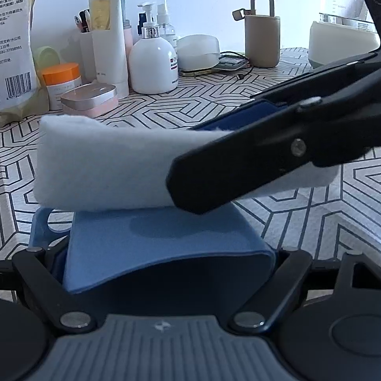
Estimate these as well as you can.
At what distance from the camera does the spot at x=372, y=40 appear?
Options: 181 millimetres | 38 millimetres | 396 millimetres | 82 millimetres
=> 396 millimetres
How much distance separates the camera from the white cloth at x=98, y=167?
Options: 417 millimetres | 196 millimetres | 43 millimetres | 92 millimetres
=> 92 millimetres
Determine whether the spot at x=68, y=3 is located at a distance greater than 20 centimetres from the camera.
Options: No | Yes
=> Yes
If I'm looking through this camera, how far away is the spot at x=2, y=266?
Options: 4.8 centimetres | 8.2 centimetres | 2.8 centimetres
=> 8.2 centimetres
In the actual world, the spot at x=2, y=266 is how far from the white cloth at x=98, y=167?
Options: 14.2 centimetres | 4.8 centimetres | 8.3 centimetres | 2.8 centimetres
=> 4.8 centimetres
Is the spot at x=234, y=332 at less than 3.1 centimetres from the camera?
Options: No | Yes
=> No
